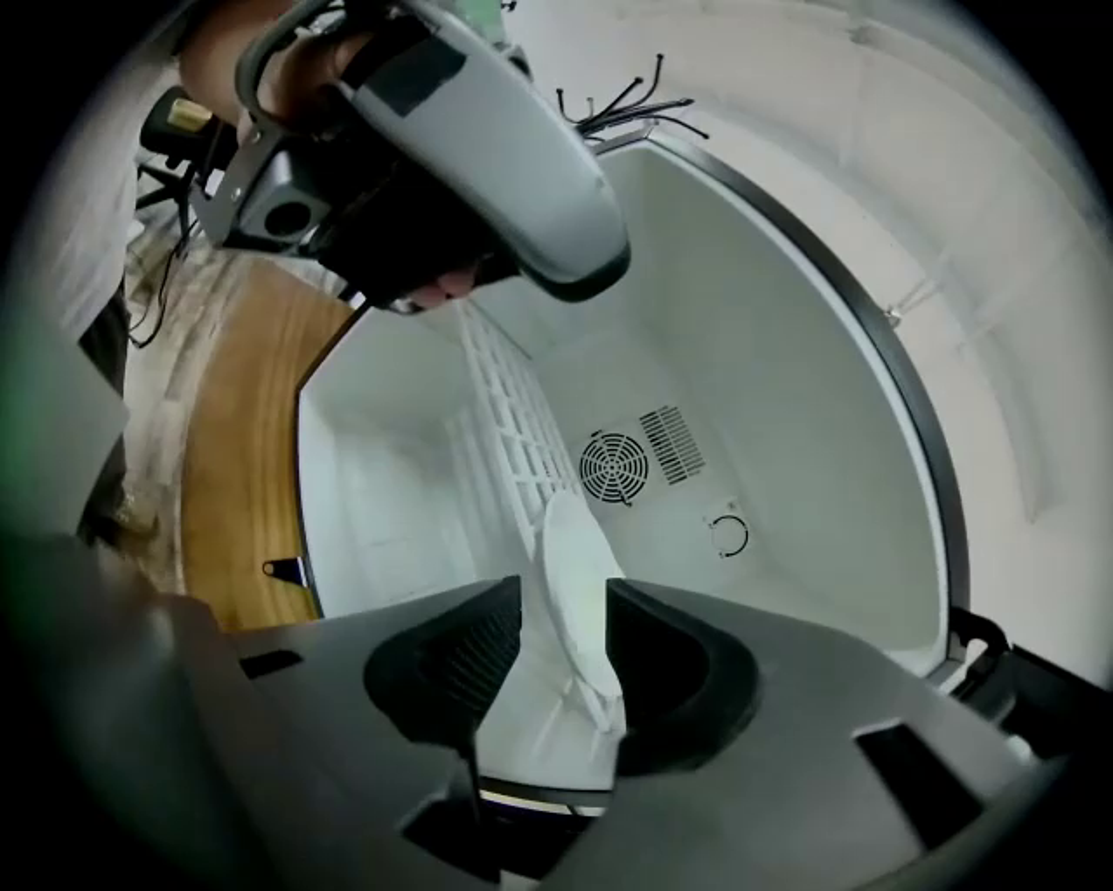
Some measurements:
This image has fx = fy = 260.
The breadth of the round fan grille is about 83 mm.
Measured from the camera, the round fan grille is 308 mm away.
